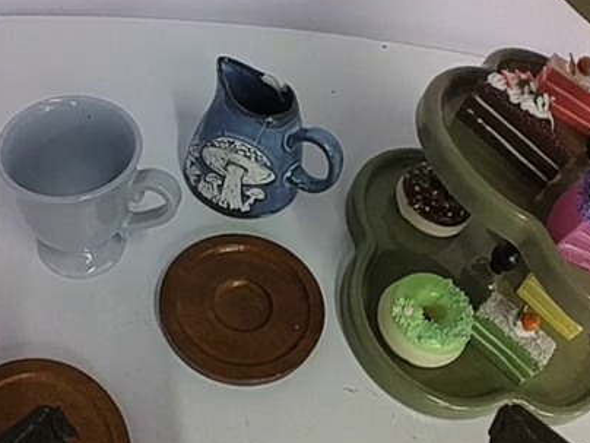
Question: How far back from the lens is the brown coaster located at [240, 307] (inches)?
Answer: 12.8 inches.

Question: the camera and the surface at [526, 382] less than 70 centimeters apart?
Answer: Yes.

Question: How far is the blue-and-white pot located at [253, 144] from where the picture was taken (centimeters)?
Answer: 33.7 centimeters.

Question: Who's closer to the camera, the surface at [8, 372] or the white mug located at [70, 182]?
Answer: The surface at [8, 372].

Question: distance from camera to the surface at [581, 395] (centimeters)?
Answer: 33.3 centimeters.

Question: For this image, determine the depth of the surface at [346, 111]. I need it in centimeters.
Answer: 49.3 centimeters.

